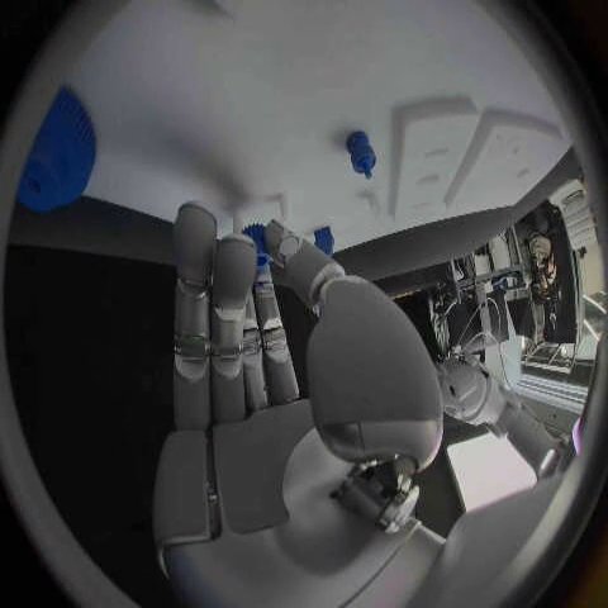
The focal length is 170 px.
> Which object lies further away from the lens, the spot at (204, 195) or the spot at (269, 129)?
The spot at (204, 195).
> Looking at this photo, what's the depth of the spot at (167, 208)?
Approx. 9.3 centimeters.
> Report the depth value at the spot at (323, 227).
Approx. 17.4 centimeters.
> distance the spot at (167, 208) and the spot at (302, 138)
Approx. 9.7 centimeters.
